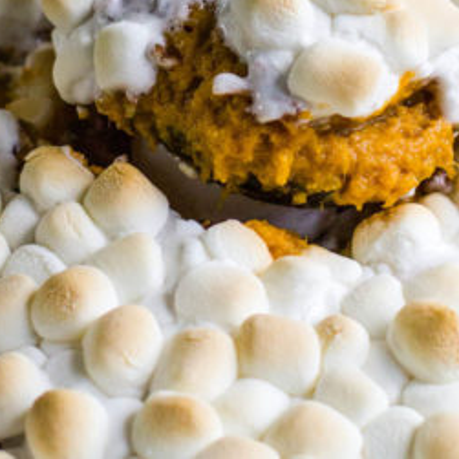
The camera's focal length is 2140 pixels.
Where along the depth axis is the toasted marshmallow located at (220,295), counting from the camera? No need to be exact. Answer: approximately 0.35 meters
